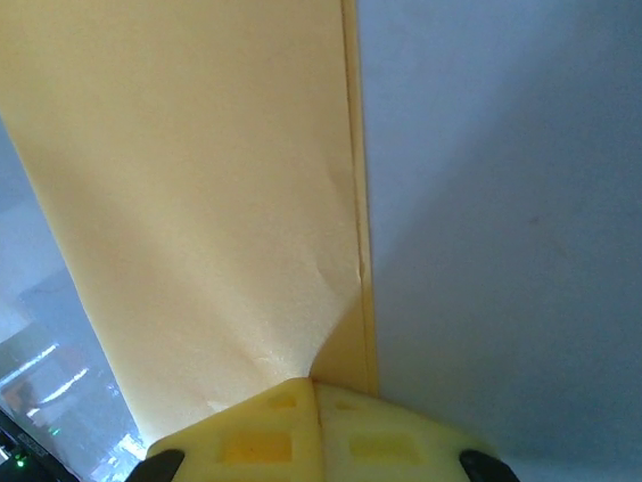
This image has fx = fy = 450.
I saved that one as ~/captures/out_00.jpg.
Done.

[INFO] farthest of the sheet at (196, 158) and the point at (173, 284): The point at (173, 284).
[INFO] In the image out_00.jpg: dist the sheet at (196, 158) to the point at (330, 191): 2.9 cm.
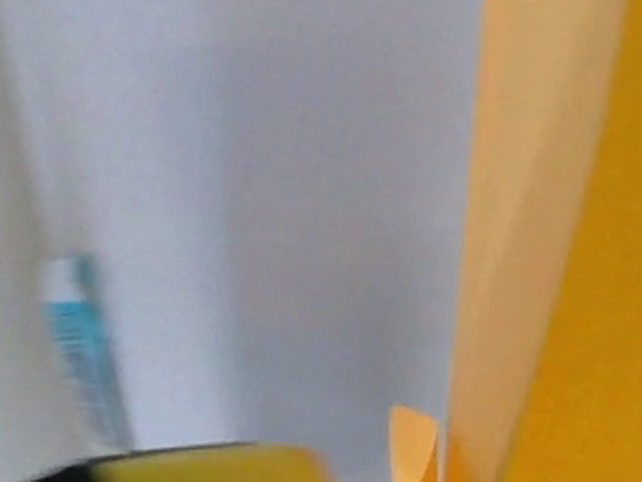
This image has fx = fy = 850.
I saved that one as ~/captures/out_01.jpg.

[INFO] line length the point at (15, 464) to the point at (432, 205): 55.1 cm.
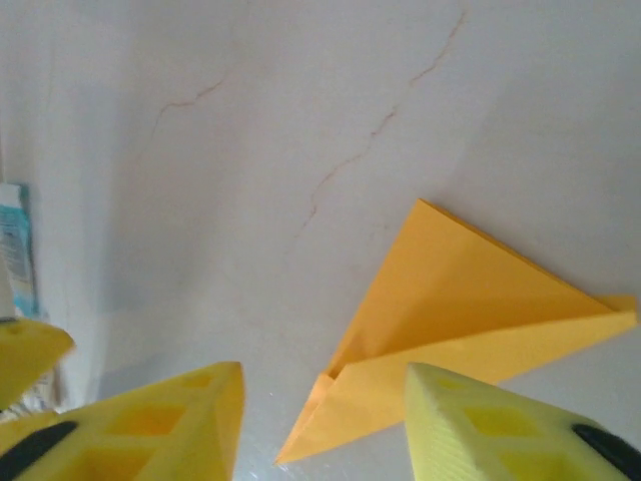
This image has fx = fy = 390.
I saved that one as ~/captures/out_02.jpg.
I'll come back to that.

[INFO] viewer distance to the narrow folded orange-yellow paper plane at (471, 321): 16.4 cm.
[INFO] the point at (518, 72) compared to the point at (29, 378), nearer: The point at (518, 72).
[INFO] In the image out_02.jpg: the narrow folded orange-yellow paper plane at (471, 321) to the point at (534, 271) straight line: 3.2 cm.
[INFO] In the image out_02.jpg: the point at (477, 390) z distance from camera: 7.6 cm.
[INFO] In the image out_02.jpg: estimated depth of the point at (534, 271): 14.8 cm.
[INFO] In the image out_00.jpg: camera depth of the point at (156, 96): 7.9 cm.
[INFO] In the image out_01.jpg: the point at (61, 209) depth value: 60.2 cm.
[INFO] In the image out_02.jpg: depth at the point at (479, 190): 15.9 cm.
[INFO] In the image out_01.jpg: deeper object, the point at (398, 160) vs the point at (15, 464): The point at (15, 464).
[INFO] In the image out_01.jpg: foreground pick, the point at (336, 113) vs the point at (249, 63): The point at (336, 113).
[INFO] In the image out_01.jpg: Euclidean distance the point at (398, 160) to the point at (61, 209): 40.9 cm.
